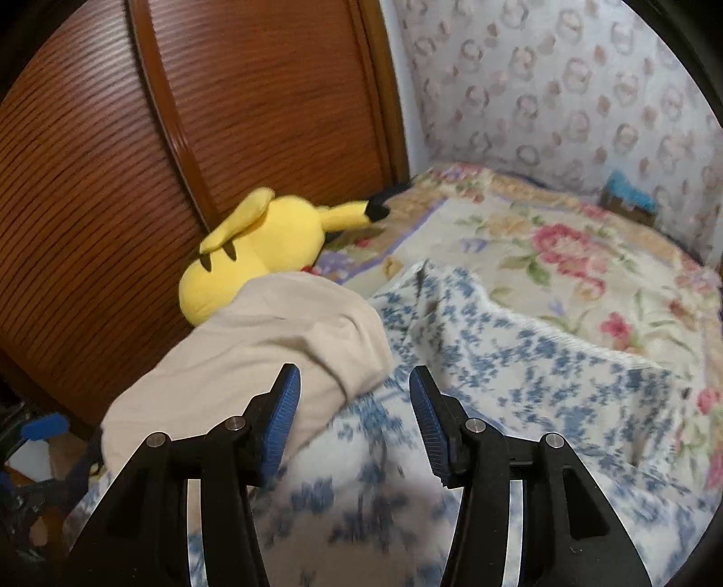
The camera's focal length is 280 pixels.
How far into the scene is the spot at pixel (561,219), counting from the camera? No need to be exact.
The range from the camera to the spot at pixel (561,219) is 72 cm.

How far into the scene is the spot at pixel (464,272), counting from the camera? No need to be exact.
The range from the camera to the spot at pixel (464,272) is 58 cm.

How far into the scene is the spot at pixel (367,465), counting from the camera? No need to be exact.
The range from the camera to the spot at pixel (367,465) is 15 cm.

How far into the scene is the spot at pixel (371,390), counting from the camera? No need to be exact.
The range from the camera to the spot at pixel (371,390) is 19 cm.

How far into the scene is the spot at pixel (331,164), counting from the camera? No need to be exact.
The range from the camera to the spot at pixel (331,164) is 81 cm.

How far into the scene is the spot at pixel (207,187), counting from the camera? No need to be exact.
The range from the camera to the spot at pixel (207,187) is 56 cm.

